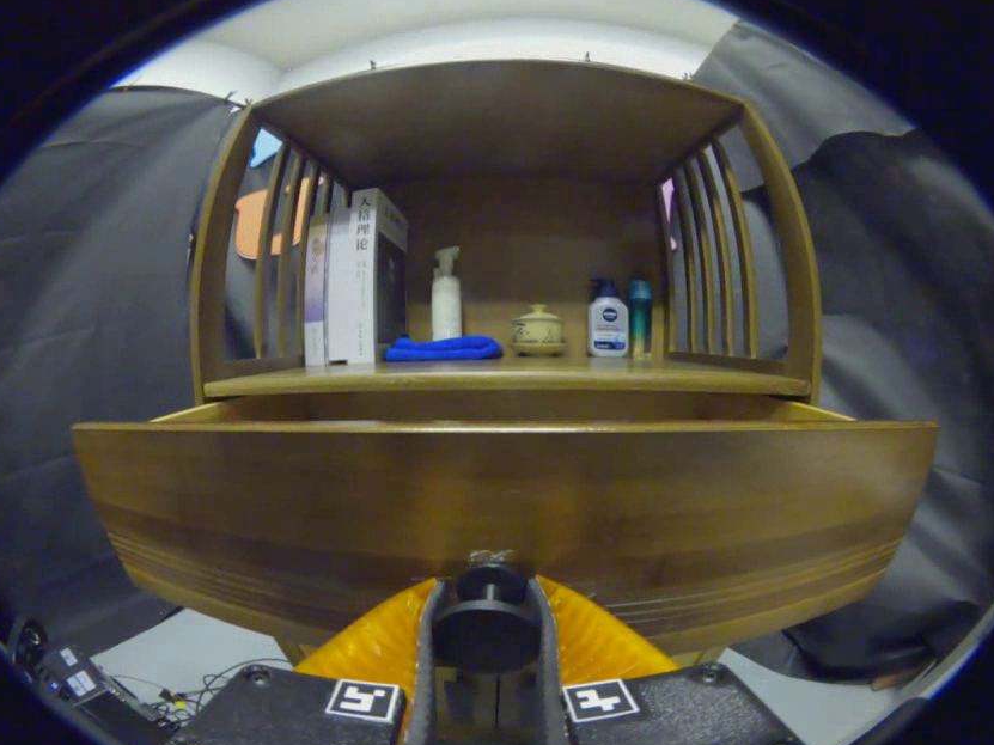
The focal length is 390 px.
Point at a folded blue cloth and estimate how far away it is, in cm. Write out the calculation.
Pixel: (443, 348)
Endpoints: (386, 350), (501, 347)
Size in the image = sqrt((501 - 386)^2 + (350 - 347)^2) = 115 px
True size: about 14.5 cm
Depth = focal length * true size / size in the image = 390 * 14.5 / 115 = 49.2 cm
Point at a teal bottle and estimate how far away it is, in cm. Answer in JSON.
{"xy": [640, 311], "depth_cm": 55.9}
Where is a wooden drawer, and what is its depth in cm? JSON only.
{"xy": [500, 514], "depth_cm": 13.7}
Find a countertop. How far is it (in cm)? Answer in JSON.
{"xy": [733, 380], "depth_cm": 26.1}
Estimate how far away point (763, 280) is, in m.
0.743
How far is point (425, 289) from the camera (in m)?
0.590
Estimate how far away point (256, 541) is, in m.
0.138
